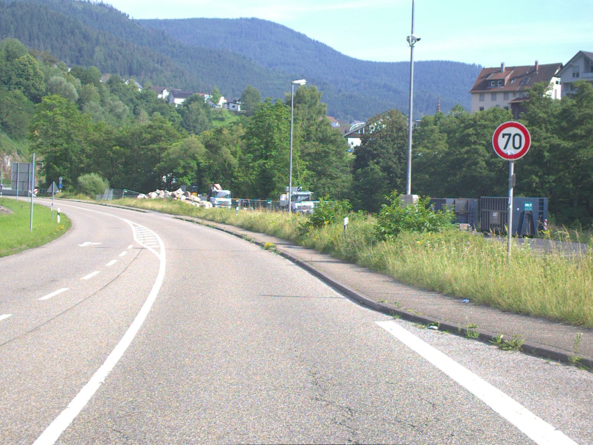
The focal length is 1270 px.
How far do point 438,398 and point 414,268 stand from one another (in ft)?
50.0

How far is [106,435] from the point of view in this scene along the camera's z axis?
29.0ft

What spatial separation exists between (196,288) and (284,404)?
1520 cm

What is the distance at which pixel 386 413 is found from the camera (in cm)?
982

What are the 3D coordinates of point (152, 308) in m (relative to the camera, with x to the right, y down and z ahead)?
(-2.29, 1.36, 20.28)

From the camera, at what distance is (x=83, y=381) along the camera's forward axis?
11.8m

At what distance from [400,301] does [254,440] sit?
453 inches

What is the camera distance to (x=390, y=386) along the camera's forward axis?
36.9 feet

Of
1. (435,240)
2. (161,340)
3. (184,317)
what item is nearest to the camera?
(161,340)

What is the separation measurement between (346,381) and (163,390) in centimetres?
171

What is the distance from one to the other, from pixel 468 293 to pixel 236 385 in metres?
9.12

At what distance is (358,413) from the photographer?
993 cm

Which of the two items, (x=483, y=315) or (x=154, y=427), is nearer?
(x=154, y=427)

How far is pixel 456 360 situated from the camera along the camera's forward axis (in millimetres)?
13201

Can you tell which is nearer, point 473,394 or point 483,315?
point 473,394

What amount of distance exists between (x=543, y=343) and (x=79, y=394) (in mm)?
5353

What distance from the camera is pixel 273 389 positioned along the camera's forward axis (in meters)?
11.2

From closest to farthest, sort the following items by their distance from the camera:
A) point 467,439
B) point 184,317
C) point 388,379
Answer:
point 467,439
point 388,379
point 184,317

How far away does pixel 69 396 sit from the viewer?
1090cm

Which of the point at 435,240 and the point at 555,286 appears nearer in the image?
the point at 555,286

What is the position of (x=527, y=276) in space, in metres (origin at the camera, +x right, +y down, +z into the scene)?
(3.34, 0.78, 18.27)

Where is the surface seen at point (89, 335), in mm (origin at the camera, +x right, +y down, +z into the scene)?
(-2608, 1408, 16016)

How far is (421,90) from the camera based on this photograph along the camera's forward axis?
3911 centimetres
